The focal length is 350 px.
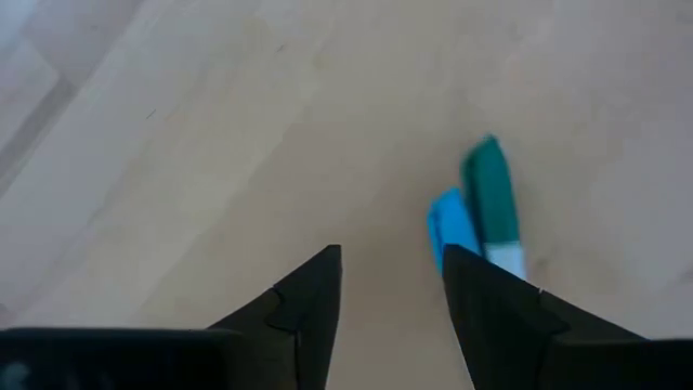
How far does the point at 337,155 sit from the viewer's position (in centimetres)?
14.3

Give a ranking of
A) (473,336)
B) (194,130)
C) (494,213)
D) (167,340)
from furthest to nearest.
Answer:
(194,130)
(494,213)
(473,336)
(167,340)

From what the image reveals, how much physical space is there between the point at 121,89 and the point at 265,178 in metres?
0.083

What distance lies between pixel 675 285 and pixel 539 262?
0.044 m

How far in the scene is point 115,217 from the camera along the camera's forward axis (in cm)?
16.1

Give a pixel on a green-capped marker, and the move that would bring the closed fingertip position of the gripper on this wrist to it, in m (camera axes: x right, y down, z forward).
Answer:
(489, 200), offset (0.039, -0.018, 0.012)

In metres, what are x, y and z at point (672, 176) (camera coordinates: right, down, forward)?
(0.113, -0.008, 0.122)

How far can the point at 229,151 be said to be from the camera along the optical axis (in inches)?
5.96

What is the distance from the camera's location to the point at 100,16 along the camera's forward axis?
0.164 m

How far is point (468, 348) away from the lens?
86 mm

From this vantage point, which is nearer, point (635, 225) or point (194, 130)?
point (635, 225)

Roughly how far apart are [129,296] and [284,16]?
142mm

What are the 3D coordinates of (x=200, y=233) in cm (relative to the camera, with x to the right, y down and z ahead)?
(-6.5, 1.5, 15.3)

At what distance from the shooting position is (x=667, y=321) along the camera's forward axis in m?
0.122

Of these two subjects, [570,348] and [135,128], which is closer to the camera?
[570,348]

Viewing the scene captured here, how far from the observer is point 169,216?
15.6cm

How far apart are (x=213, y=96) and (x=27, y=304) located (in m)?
0.137

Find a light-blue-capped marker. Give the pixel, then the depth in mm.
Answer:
(449,221), 124 mm

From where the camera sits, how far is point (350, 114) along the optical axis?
0.142 metres
